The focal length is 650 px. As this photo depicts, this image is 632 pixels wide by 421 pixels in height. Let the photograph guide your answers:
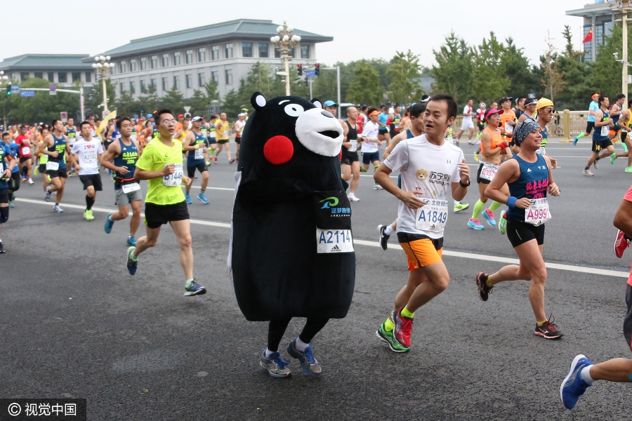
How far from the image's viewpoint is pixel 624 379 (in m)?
3.49

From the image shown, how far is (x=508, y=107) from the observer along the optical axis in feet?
50.4

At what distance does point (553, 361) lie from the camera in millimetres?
4703

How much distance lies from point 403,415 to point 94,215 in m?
10.4

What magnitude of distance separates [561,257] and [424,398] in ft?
14.2

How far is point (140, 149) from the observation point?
24453 mm

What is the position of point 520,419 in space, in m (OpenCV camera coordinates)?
(1.21, 1.24, 3.83)

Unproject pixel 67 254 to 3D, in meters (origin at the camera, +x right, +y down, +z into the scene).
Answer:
(-3.58, 0.63, 9.32)

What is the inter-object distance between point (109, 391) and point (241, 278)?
1.27 meters

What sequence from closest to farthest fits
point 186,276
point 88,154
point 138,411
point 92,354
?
point 138,411 < point 92,354 < point 186,276 < point 88,154

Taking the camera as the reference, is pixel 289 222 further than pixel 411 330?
No

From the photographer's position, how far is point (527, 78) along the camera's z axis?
4953cm

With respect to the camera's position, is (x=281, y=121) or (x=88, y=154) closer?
(x=281, y=121)

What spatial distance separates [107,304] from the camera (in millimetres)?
6672

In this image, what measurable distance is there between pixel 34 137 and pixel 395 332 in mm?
26592

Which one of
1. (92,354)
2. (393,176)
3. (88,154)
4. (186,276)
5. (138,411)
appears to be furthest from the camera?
(393,176)

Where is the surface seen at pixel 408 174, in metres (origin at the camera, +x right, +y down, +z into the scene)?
(0.72, -0.28, 5.08)

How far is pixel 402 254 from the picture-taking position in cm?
848

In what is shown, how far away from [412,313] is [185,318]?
2.29m

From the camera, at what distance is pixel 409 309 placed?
5031mm

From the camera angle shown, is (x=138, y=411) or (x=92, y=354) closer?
(x=138, y=411)

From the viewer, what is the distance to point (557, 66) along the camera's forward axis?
46.8 m

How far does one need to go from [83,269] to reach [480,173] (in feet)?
19.3
